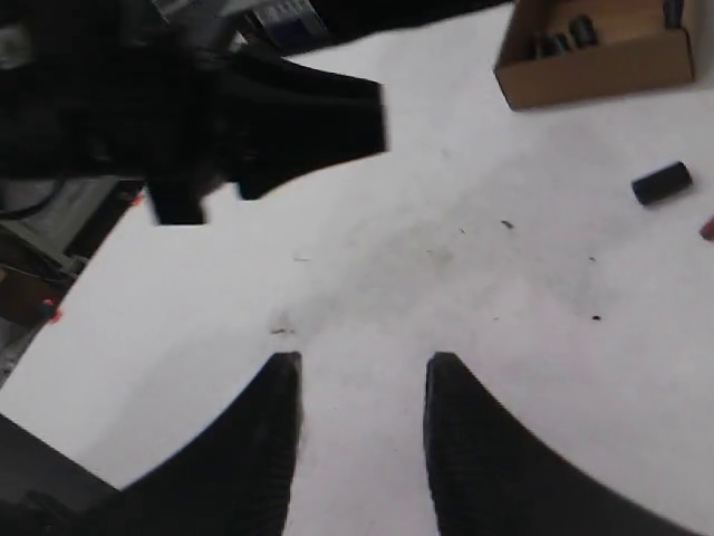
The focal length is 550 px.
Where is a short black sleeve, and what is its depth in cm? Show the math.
Position in the image: (661, 182)
Edge pixels: (656, 171), (668, 197)
Apparent size = sqrt((668 - 656)^2 + (197 - 171)^2) = 29 px
Actual size ≈ 2.0 cm
Distance = focal length * actual size / apparent size = 550 * 2.0 / 29 = 37.9 cm
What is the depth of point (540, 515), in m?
0.064
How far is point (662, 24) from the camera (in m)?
0.505
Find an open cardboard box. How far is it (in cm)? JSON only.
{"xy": [597, 50], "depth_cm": 45.0}
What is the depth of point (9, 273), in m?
2.074
